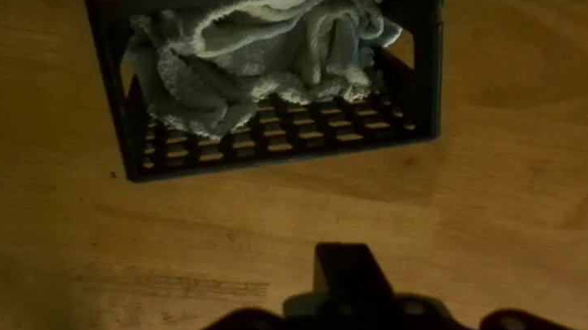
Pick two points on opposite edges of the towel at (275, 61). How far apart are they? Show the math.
Physical size ~ 12.1 cm
Endpoints: (139, 81), (375, 48)
Size in pixels = sqrt((375 - 139)**2 + (81 - 48)**2) = 238 px
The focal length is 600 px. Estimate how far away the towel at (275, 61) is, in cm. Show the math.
Distance from the camera = focal length * physical size / size in pixels = 600 * 12.1 / 238 = 30.5 cm
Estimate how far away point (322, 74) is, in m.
0.304
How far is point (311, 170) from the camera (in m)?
0.406
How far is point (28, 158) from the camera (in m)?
0.387
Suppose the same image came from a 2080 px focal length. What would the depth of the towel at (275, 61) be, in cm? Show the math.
Distance from the camera = focal length * physical size / size in pixels = 2080 * 12.1 / 238 = 105.7 cm
